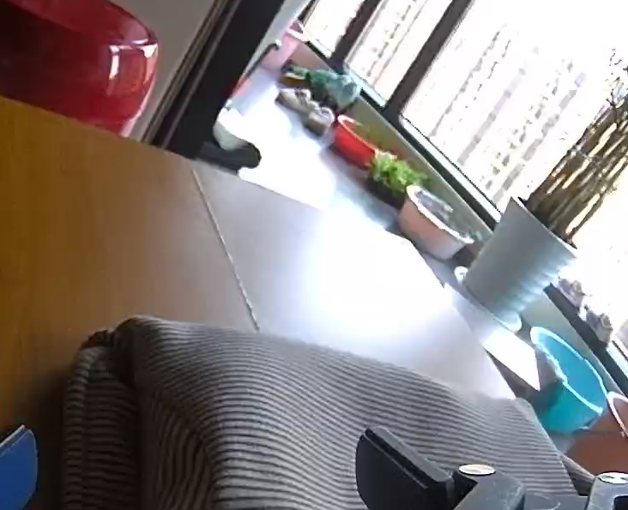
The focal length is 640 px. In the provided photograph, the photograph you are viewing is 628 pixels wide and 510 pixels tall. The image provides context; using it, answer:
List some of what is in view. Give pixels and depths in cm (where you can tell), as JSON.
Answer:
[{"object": "window sill", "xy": [323, 171]}, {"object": "red round stool", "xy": [52, 41], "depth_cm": 57.9}, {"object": "striped brown-and-beige garment", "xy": [276, 446]}]

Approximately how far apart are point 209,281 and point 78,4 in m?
0.45

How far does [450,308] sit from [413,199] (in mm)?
2008

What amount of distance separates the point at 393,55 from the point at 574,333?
1.95 metres

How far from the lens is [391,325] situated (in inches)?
19.88

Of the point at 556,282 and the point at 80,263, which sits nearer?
the point at 80,263

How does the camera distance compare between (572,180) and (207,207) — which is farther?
(572,180)

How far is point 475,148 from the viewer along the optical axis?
295.2 centimetres

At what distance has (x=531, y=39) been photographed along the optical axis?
9.012ft

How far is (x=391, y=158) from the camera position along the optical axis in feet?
9.46

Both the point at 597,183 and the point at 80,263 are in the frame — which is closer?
the point at 80,263

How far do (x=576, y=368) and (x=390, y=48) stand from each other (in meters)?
2.19

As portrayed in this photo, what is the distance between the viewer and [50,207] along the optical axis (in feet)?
1.20

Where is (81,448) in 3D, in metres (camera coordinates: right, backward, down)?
(-0.085, -0.220, 0.073)

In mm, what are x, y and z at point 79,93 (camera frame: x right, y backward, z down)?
(-240, -626, -173)

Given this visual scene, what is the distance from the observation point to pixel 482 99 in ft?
9.65

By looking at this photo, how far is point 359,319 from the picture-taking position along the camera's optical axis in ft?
1.57

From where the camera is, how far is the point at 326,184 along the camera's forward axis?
2.54 metres
